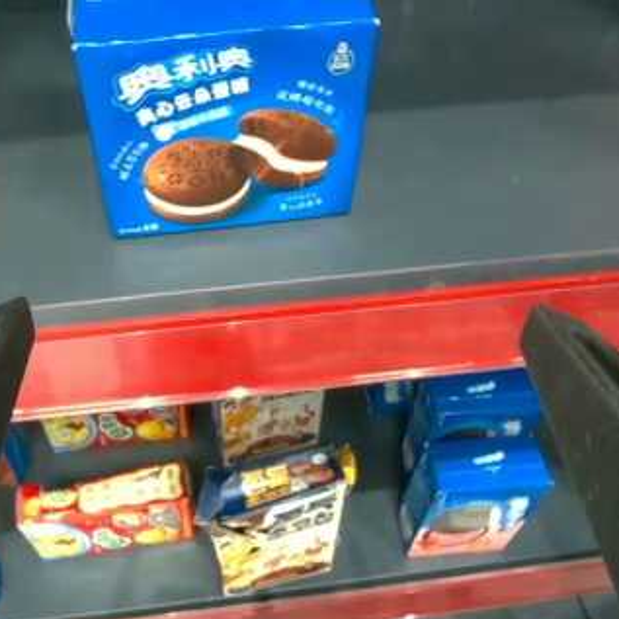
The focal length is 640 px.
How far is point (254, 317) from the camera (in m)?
0.263
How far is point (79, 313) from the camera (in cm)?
26.2
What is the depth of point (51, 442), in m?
0.671
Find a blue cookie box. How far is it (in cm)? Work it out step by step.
Pixel: (184, 65)
Opposite edges: (88, 119), (364, 119)
Size in the image = 364 − 88 = 276 px
Physical size ≈ 10.7 cm
Depth = focal length × physical size ÷ size in the image = 640 × 10.7 ÷ 276 = 24.8 cm
